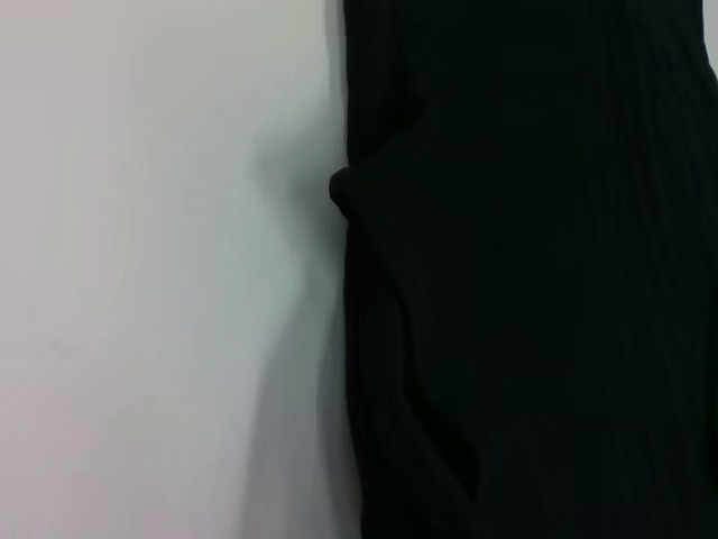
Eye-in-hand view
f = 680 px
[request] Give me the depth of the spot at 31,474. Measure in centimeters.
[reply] 16 centimeters
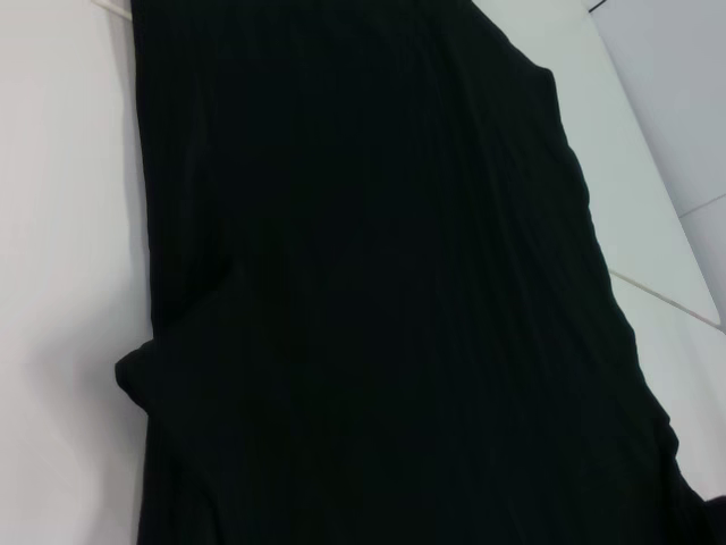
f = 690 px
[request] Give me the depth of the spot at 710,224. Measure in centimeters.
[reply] 94 centimeters
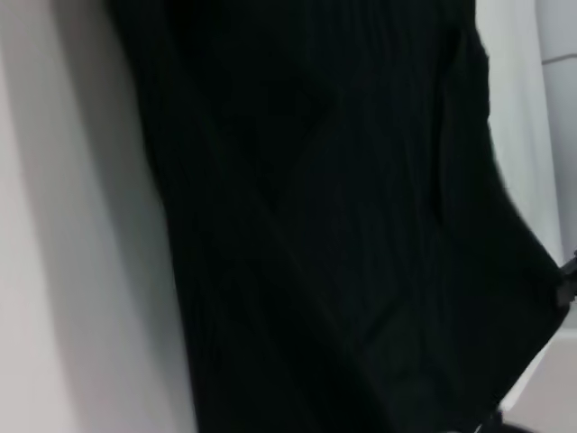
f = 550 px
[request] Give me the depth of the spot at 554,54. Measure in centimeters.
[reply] 82 centimeters
